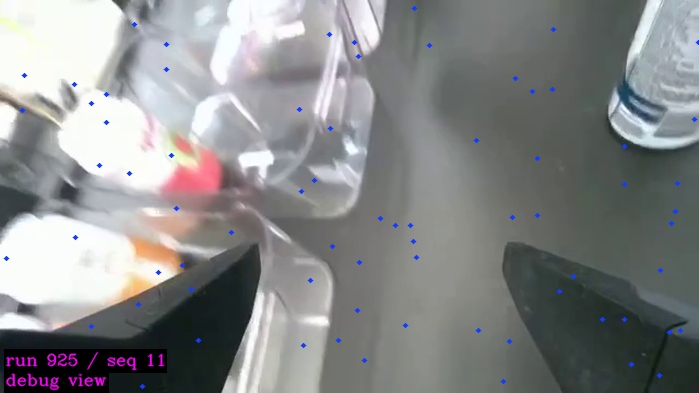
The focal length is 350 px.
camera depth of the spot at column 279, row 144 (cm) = 36.2
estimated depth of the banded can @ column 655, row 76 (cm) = 18.0
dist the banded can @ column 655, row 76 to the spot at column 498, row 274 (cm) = 14.2
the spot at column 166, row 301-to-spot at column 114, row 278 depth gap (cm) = 22.0
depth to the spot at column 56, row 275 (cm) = 25.0
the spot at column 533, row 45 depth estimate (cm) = 29.0
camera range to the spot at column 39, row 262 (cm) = 24.5
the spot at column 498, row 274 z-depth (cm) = 24.2
